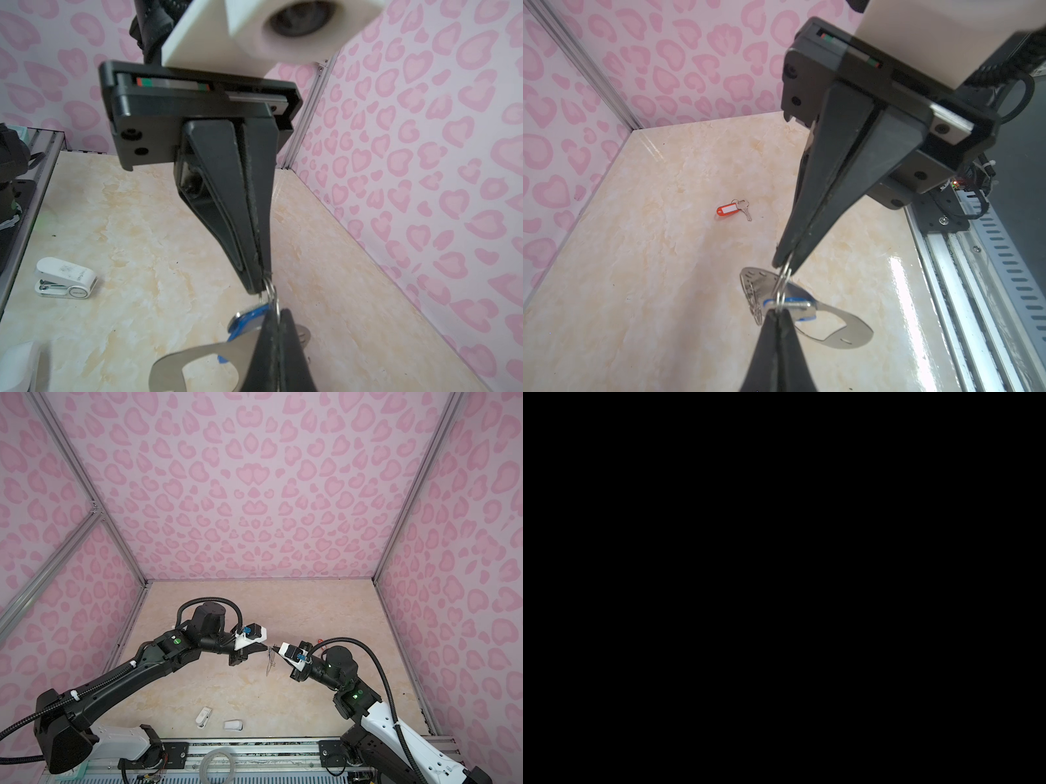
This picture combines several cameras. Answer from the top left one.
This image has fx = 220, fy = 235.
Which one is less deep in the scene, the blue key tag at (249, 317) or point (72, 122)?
The blue key tag at (249, 317)
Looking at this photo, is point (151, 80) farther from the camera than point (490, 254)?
Nope
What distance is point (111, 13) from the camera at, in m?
Approximately 0.52 metres
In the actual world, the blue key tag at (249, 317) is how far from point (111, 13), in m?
Approximately 0.69 metres
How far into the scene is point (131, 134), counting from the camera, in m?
Approximately 0.10 metres
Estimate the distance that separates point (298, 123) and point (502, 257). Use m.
Approximately 0.70 metres
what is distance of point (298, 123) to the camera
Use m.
Approximately 0.88 metres
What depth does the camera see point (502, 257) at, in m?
Approximately 0.41 metres
